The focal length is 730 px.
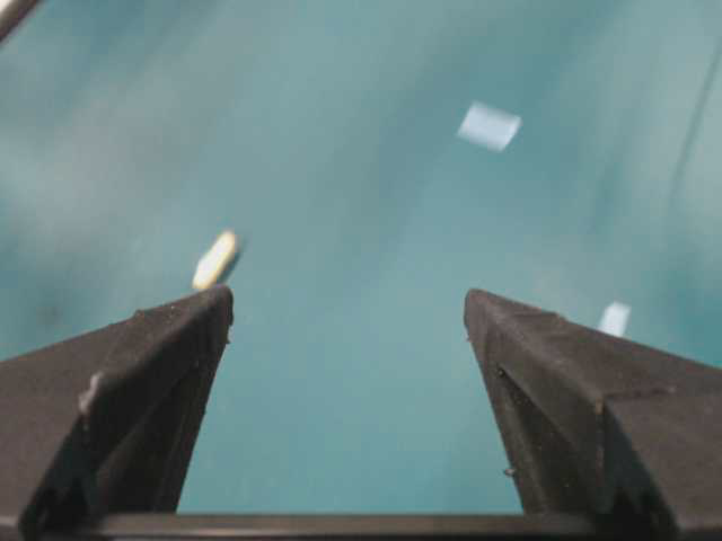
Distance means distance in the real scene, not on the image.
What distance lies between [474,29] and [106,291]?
23.2cm

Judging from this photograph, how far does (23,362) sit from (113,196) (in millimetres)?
228

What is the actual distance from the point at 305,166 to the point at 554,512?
25.1cm

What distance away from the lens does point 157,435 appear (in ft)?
0.411

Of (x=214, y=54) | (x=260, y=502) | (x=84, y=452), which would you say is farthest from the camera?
(x=214, y=54)

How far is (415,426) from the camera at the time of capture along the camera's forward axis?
31.6 centimetres

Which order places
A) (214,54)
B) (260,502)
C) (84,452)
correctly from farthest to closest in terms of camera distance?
(214,54) > (260,502) > (84,452)

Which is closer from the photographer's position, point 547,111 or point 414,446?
point 414,446

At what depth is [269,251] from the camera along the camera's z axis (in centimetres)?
32.6

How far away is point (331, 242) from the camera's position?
1.094ft

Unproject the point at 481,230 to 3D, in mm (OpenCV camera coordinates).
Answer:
(60, -24, 352)

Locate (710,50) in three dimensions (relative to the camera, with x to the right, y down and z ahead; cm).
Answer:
(20.3, -13.3, 42.1)

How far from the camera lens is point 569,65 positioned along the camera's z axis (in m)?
0.395

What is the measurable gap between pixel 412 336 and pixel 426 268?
3.4 cm

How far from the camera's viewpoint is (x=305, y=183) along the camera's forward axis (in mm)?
340

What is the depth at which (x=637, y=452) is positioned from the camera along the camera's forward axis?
0.080 metres

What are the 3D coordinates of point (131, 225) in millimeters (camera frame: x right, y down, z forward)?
(-97, -23, 315)

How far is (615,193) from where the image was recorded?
0.376m

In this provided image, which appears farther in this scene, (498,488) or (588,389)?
(498,488)

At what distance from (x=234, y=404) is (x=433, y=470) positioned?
0.292 ft

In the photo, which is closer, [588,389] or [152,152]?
[588,389]

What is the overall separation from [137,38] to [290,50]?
0.237 feet

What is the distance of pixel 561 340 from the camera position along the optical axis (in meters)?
0.112
